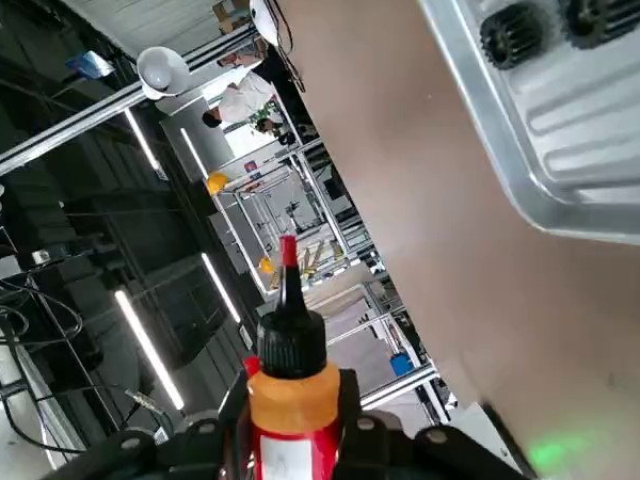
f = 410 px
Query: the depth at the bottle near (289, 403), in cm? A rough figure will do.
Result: Its depth is about 12 centimeters.
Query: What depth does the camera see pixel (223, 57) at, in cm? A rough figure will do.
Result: Around 117 centimeters.
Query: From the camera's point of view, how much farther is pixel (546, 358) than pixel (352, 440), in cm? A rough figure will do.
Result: Approximately 21 centimeters.
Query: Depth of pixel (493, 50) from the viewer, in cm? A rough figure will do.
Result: About 16 centimeters.
